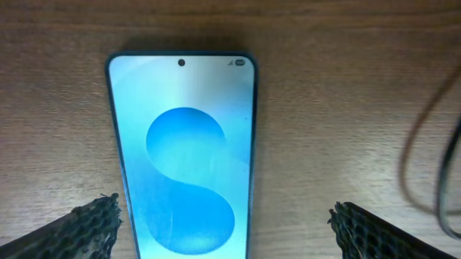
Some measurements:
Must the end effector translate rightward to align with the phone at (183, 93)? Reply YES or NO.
NO
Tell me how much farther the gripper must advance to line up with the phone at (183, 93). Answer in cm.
4.7 cm
